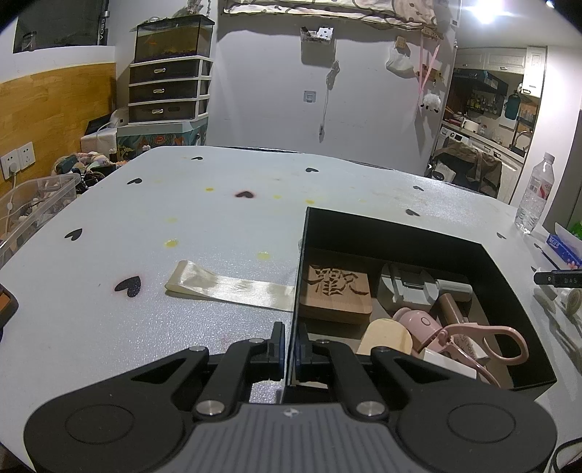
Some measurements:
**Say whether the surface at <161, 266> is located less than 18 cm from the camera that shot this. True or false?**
False.

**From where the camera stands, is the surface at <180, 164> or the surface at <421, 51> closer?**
The surface at <180, 164>.

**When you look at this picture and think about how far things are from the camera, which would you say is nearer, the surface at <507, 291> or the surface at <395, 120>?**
The surface at <507, 291>.

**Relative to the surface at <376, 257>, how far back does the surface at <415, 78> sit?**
67.9 cm.

